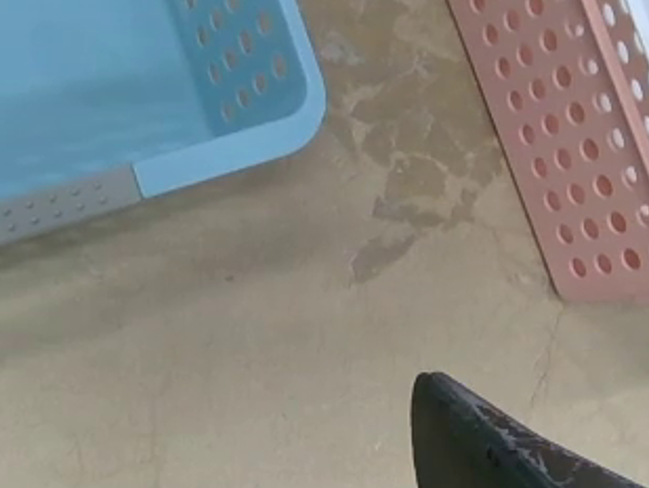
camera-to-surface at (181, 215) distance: 311 mm
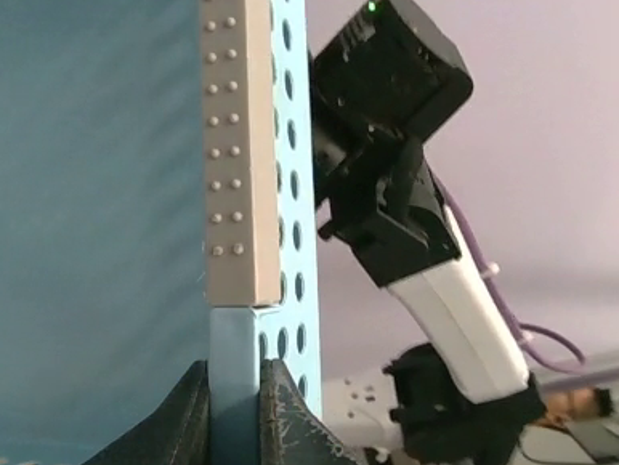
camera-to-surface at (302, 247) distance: 155 mm
